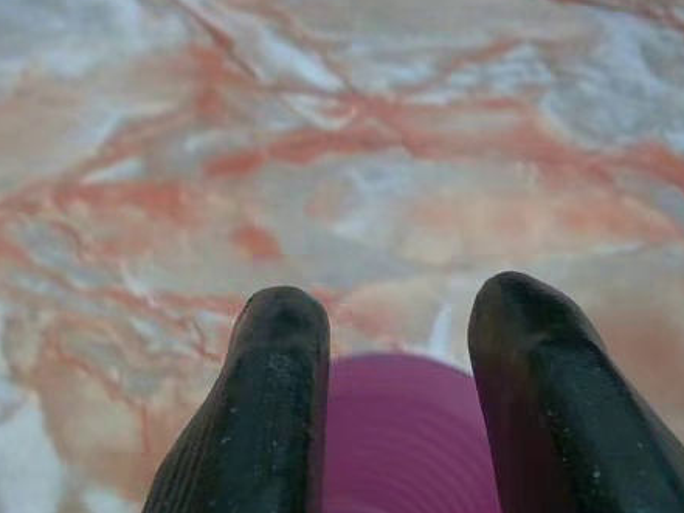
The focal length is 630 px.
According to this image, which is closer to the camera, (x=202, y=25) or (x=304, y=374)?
(x=304, y=374)

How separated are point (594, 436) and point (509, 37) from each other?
1.510 ft

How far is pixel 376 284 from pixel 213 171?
0.345 feet

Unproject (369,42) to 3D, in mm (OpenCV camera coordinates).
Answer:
(19, -148, 434)

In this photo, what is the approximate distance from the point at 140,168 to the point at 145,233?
4.6 cm

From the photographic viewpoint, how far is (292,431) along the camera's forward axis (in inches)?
2.50

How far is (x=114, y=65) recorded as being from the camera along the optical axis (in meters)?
0.372

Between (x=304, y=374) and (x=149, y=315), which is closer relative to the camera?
(x=304, y=374)

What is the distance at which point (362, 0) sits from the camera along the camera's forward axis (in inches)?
18.75

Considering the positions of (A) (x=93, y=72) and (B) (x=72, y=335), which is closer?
(B) (x=72, y=335)

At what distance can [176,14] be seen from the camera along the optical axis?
16.60 inches

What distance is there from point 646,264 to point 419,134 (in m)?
0.145

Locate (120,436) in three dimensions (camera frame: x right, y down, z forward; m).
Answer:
(-0.079, 0.064, 0.221)

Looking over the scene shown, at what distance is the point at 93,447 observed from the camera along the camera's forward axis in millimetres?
217

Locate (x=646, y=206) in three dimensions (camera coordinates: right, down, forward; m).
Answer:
(0.175, -0.029, 0.357)

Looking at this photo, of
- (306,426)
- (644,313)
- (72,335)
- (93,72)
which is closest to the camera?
(306,426)

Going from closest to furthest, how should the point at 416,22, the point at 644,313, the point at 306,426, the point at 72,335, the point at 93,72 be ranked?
the point at 306,426
the point at 72,335
the point at 644,313
the point at 93,72
the point at 416,22

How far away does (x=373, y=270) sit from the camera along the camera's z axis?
0.292m

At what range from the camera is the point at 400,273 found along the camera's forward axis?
29.3 cm

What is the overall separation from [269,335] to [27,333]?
0.203 m

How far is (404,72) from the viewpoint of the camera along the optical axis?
416 mm

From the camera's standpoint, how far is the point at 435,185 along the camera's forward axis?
34.1cm

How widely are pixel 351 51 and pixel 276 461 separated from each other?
1.296ft
